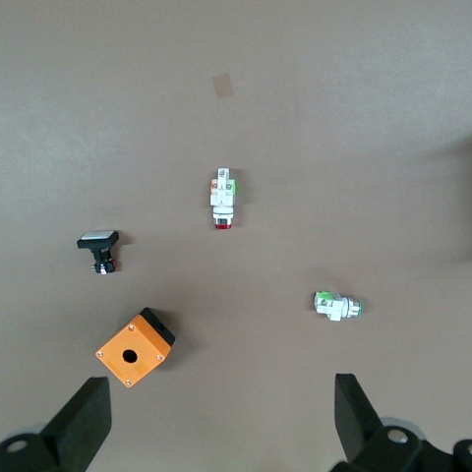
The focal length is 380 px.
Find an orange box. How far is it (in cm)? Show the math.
Position in the image: (135, 351)
Edges: (112, 372), (163, 326)
Apparent span = √((163 − 112)² + (372 − 326)²) = 69 px
Actual span ≈ 9.6 cm
Depth = focal length × actual span / apparent span = 380 × 9.6 / 69 = 52.9 cm
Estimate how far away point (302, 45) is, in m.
0.500
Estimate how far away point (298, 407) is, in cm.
61.1
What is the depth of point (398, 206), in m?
0.535
